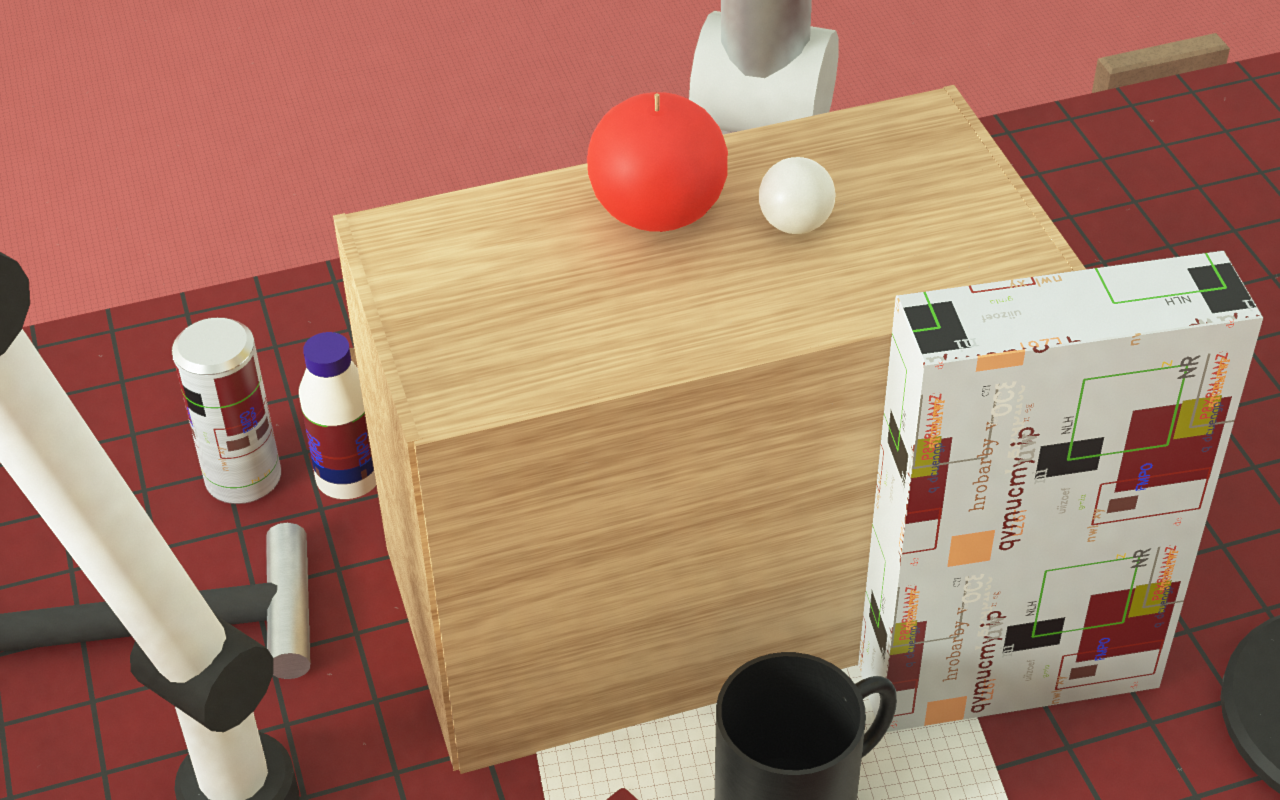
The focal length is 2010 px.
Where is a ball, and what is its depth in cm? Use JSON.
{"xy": [797, 195], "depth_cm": 110.5}
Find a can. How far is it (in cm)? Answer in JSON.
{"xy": [227, 409], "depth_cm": 132.2}
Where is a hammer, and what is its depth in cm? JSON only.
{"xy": [227, 602], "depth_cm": 130.0}
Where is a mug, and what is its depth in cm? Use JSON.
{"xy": [795, 729], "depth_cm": 120.9}
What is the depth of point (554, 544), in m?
1.111
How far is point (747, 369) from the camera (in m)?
1.062
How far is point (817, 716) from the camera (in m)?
1.192
